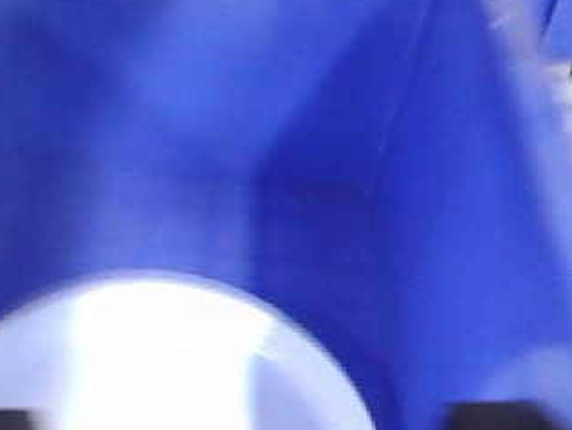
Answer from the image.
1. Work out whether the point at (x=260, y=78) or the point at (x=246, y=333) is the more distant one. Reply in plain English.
The point at (x=260, y=78), by depth.
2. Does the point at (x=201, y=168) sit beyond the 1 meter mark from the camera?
no
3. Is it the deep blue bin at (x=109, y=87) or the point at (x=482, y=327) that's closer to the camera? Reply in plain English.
The point at (x=482, y=327) is in front.
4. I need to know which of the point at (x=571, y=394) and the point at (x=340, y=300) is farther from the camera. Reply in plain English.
Probably the point at (x=340, y=300).
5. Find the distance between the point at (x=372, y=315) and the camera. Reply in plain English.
About 0.454 meters.
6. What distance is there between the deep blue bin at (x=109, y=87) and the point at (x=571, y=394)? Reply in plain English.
The distance is about 0.317 meters.
